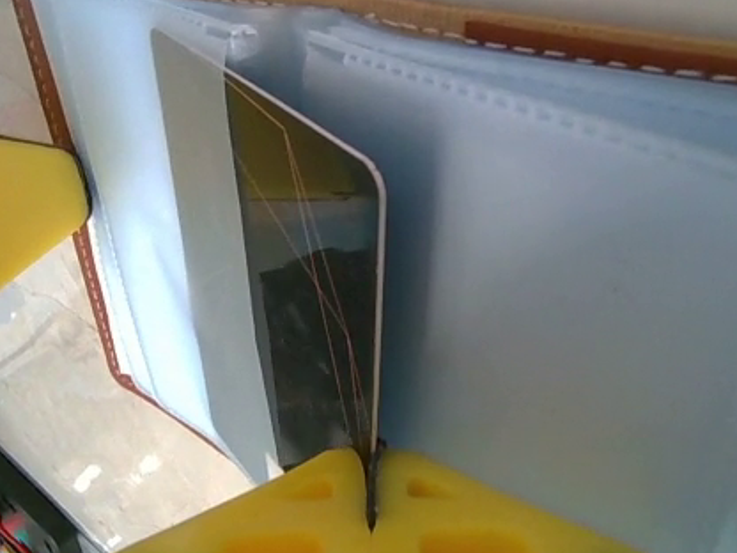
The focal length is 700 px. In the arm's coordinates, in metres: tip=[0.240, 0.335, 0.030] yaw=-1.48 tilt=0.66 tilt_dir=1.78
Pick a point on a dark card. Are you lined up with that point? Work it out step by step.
Dark card: at (316, 314)
Spot straight below the gripper: (412, 445)
Offset right in the picture ≈ -0.012 m
Offset up in the picture ≈ 0.021 m
Picture right, in the arm's axes = (cos(yaw), sin(yaw)) = (cos(-1.48), sin(-1.48)) = (0.091, -0.996)
Picture up, in the arm's axes = (-sin(yaw), cos(yaw)) = (0.996, 0.091)
Move = offset right · picture right + offset up · picture up = -0.012 · (0.091, -0.996) + 0.021 · (0.996, 0.091) = (0.020, 0.014) m
Target = tip + move = (0.240, 0.335) + (0.020, 0.014) = (0.260, 0.349) m
Distance to move = √(0.020² + 0.014²) = 0.024 m
Lined up (within 0.02 m)? 0.024 ≥ 0.02, so no
